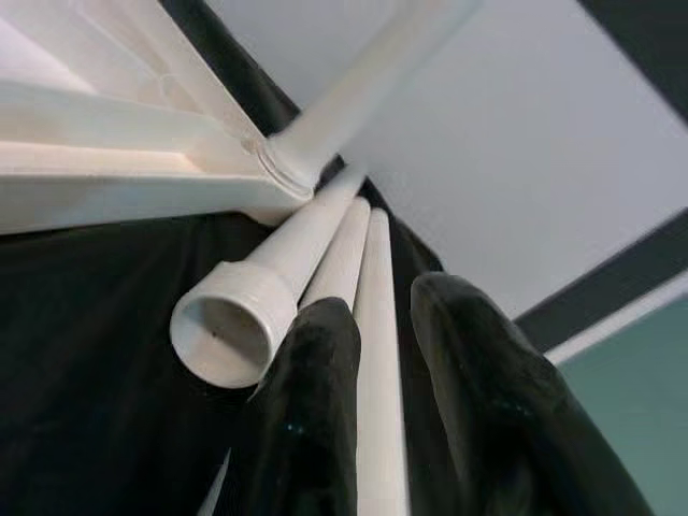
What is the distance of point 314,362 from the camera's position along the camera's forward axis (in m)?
0.067

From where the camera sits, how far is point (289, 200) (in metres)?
0.305

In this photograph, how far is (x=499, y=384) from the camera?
0.062 m

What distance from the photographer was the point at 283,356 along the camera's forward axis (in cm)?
7.0

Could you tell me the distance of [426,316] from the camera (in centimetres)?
8.0

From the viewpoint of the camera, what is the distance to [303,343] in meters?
0.072

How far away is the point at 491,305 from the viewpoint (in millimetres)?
88

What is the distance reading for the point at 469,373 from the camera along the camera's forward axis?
0.065m

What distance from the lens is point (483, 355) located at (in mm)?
67
